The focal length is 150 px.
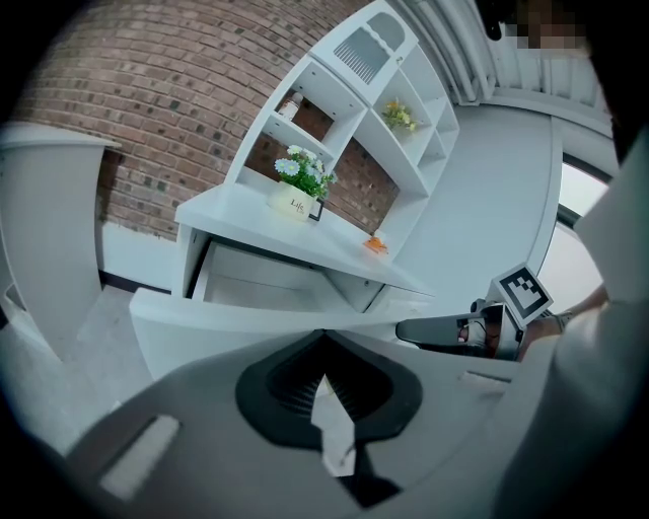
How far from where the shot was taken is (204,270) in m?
0.237

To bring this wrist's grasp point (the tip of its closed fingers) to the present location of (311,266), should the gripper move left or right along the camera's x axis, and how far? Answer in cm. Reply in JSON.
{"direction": "left", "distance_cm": 5.8}

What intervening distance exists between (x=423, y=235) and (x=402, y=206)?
259mm

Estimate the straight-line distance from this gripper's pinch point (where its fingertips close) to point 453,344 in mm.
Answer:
135

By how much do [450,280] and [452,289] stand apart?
6.4cm

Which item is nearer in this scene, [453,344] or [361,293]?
[453,344]

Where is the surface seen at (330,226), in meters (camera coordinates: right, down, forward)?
(0.032, -0.179, 0.888)

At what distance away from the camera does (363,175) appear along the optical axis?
937mm

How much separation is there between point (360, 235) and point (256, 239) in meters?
0.970

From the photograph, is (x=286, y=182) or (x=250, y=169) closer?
(x=286, y=182)

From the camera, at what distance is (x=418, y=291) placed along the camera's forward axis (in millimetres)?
503

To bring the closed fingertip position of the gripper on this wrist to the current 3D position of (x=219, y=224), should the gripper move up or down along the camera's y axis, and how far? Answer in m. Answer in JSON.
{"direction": "up", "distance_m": 0.086}

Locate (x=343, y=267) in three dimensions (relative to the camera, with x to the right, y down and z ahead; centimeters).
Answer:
(2.9, 1.6, 24.0)

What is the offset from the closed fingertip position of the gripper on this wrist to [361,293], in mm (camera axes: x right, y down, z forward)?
(90, 44, 285)

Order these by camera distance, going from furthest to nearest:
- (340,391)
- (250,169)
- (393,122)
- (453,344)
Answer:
(393,122)
(250,169)
(453,344)
(340,391)

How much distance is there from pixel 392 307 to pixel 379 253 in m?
0.603

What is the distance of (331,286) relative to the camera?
0.474 meters

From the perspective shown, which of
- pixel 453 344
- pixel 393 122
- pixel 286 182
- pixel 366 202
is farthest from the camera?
pixel 366 202

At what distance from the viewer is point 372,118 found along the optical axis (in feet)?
1.585

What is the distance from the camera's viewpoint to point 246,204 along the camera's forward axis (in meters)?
0.269

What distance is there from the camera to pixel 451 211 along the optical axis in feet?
2.917

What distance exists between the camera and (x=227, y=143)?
52.3 cm

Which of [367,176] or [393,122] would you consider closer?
[393,122]

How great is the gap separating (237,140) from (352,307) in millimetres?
824

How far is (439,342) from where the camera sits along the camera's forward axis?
0.435 feet

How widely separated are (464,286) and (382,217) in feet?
2.659

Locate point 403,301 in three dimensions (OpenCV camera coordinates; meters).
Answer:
(0.254, 0.145, 0.456)
